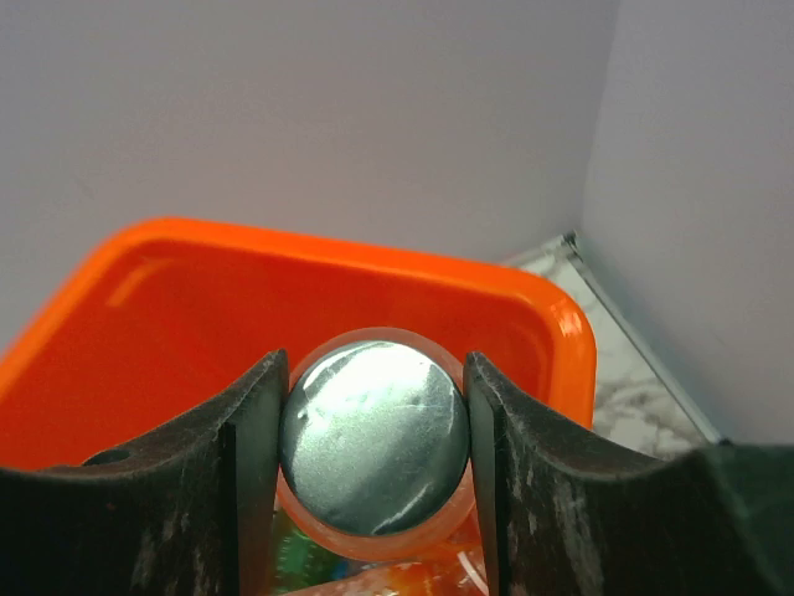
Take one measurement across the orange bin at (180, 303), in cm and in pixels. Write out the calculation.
True size ≈ 30.3 cm
Edge pixels: (10, 351), (576, 306)
Size in the image = √((576 - 10)² + (351 - 306)²) = 568 px
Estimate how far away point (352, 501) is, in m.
0.12
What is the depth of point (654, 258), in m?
0.56
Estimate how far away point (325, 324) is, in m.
0.32
